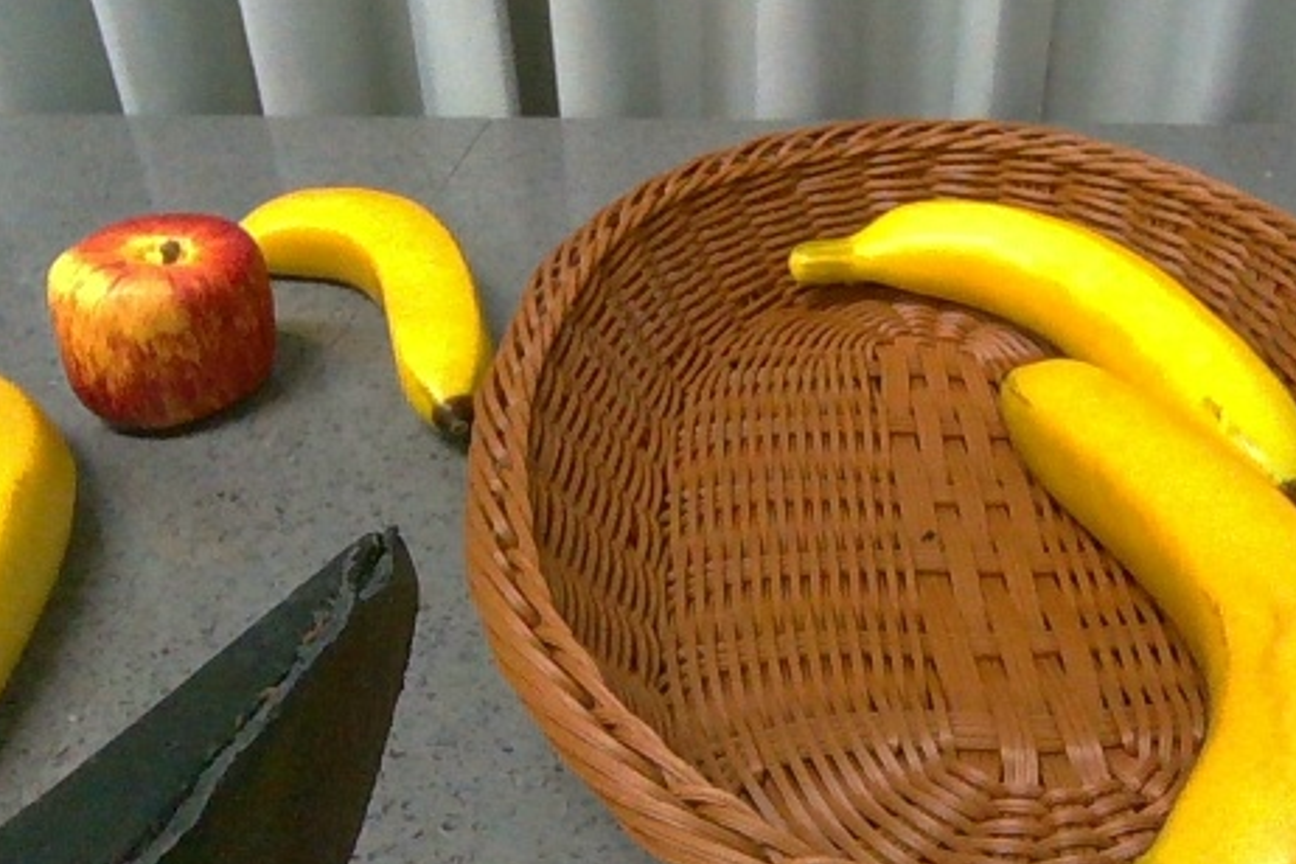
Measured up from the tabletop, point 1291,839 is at 2 inches.
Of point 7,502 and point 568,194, point 7,502 is higher.
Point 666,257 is 2 inches above the tabletop.
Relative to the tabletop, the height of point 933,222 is 2 inches.
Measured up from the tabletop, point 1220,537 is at 2 inches.
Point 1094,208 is 2 inches above the tabletop.
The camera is 9 inches above the tabletop.
